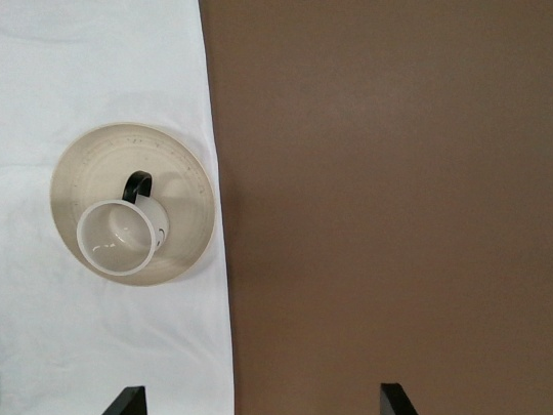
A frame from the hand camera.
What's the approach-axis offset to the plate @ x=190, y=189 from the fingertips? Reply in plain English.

Counting only the direction the gripper points, the plate @ x=190, y=189 is ahead of the jaw tips by 16.0 in.

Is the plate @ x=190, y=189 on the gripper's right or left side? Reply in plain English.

To reach the plate @ x=190, y=189, the hand has to go left.

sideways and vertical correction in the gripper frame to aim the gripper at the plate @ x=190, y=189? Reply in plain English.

To center the plate @ x=190, y=189 on the tool axis, the gripper moves 4.9 in left and 3.8 in up.

